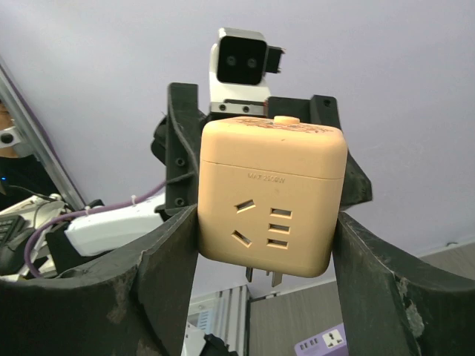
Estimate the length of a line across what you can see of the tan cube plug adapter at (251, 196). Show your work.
Real size ≈ 5.6 cm
Endpoints: (198, 194), (339, 201)
Size in the image = sqrt((339 - 198)^2 + (201 - 194)^2) = 141 px
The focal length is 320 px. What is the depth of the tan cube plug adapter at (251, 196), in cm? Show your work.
Distance = focal length * real size / size in the image = 320 * 5.6 / 141 = 12.7 cm
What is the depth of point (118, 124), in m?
0.713
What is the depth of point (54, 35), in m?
0.638
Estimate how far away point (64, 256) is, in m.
0.440
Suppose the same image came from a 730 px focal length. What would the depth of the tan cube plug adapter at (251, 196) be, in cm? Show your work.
Distance = focal length * real size / size in the image = 730 * 5.6 / 141 = 29.0 cm
